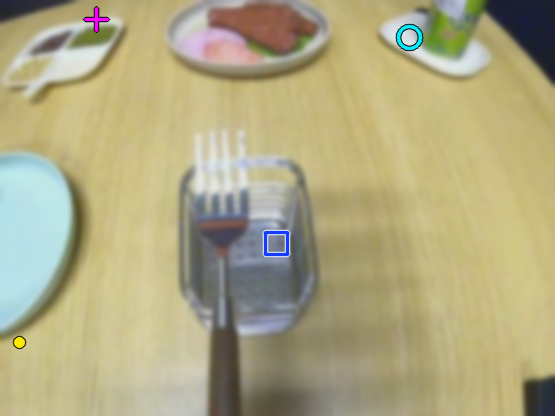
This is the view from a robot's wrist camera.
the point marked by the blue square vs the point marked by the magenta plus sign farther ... the point marked by the magenta plus sign
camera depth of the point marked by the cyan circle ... 50.4 centimeters
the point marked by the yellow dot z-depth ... 28.0 centimeters
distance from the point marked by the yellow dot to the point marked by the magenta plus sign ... 59.1 centimeters
